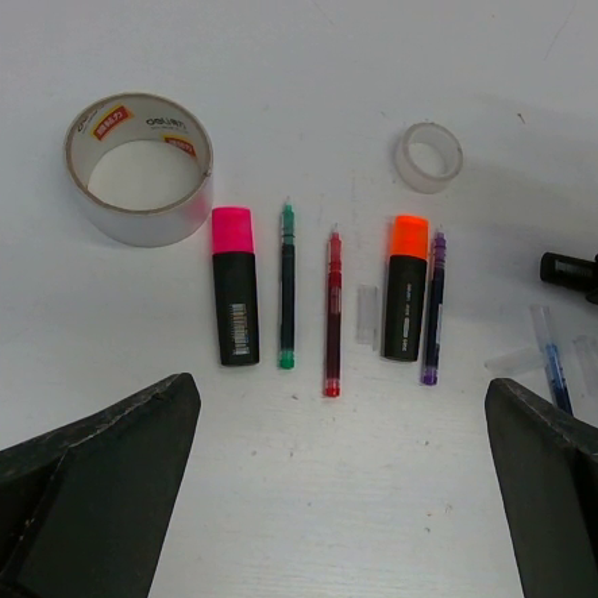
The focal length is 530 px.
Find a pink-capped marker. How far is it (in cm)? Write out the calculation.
Pixel: (235, 277)
Endpoints: (230, 206), (239, 365)
Apparent size = √((239 - 230)² + (365 - 206)²) = 159 px
True size ≈ 10.5 cm
Distance from the camera = focal length × true size / apparent size = 530 × 10.5 / 159 = 35.0 cm
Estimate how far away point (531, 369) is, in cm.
39.3
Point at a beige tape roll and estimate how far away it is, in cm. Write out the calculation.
Pixel: (118, 120)
Endpoints: (139, 93), (139, 246)
Apparent size = 246 - 93 = 153 px
True size ≈ 9.4 cm
Distance from the camera = focal length × true size / apparent size = 530 × 9.4 / 153 = 32.6 cm
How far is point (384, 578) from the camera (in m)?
0.329
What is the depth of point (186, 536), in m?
0.307
